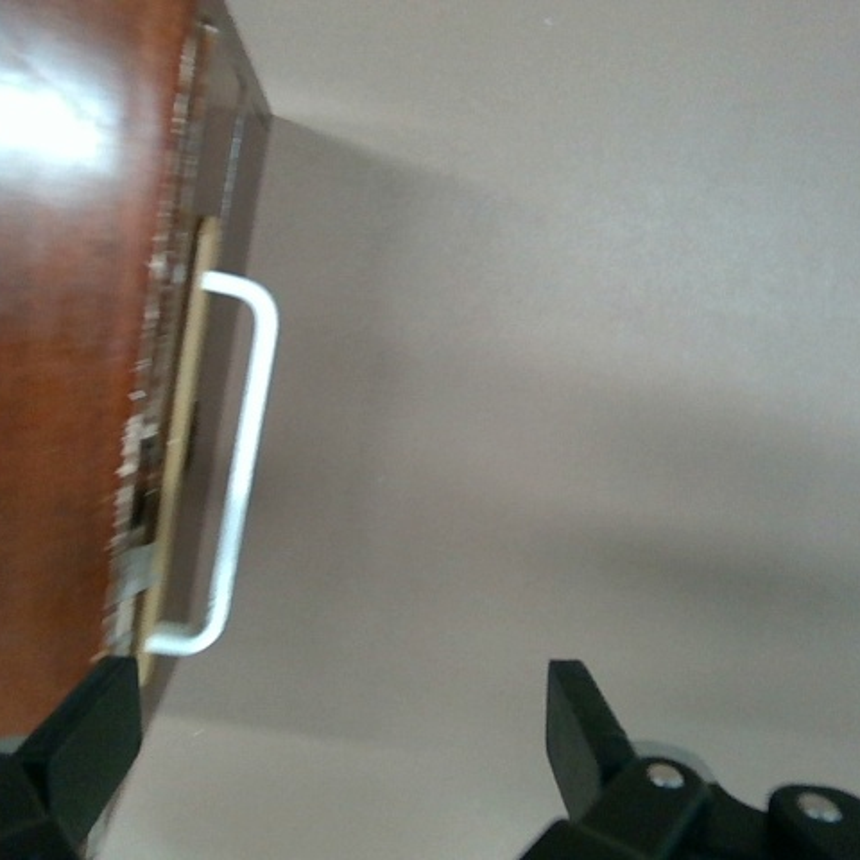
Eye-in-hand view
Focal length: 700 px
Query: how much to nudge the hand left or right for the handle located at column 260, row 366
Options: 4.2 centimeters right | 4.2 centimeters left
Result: 4.2 centimeters left
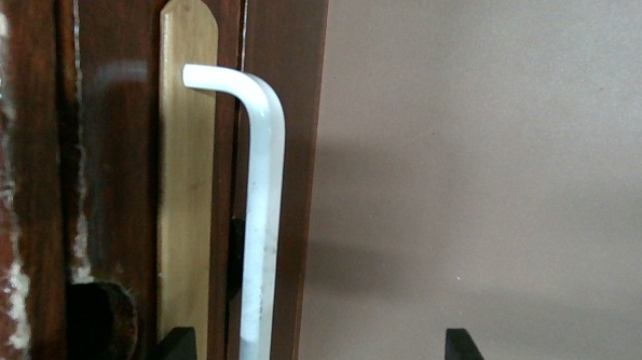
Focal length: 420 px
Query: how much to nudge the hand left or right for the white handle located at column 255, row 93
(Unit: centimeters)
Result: 1.8 centimeters left
